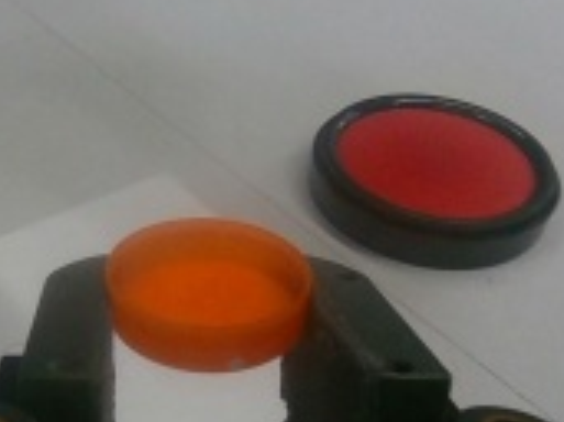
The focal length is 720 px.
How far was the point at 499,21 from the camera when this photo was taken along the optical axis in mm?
327

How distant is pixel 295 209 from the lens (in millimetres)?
218

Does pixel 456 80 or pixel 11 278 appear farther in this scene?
pixel 456 80

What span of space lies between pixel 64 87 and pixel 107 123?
30mm

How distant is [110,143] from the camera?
0.233 meters

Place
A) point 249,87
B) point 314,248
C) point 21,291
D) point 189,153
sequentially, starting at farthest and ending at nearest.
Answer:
point 249,87
point 189,153
point 314,248
point 21,291

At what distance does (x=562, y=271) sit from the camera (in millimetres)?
210

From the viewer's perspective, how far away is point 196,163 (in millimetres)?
230

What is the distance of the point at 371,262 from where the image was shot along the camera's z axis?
0.669ft

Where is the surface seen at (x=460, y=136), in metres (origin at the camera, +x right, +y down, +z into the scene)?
(0.052, -0.022, 0.233)

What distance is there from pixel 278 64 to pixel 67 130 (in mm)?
88

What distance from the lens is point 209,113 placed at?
0.253 metres

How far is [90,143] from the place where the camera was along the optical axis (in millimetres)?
232

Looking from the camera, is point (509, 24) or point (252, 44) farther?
point (509, 24)

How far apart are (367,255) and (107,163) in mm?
85

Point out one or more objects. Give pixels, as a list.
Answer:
- shallow orange plastic cap [209, 291]

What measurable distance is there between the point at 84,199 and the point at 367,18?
0.163 m

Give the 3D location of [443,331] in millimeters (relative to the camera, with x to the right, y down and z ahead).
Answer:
(39, 30, 187)
